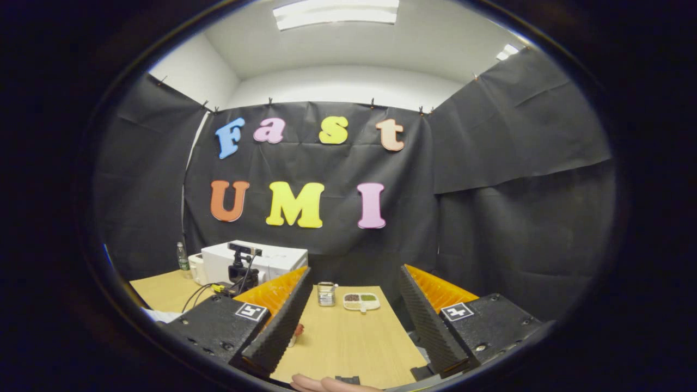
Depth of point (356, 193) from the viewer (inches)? 40.4
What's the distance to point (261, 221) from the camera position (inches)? 38.3
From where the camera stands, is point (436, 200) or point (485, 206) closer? point (485, 206)
